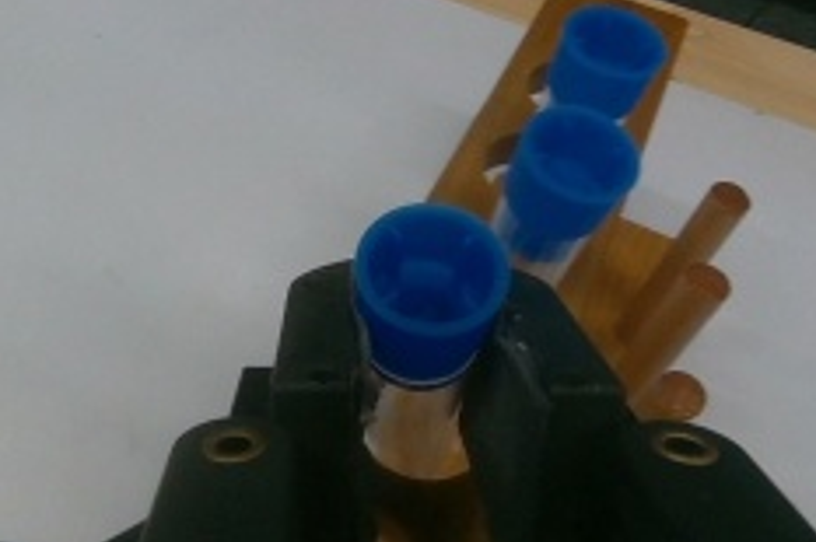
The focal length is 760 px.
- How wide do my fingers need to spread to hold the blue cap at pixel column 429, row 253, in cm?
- 1.6 cm
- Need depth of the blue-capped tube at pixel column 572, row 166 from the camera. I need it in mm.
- 86 mm
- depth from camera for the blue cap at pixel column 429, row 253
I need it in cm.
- 8.6 cm
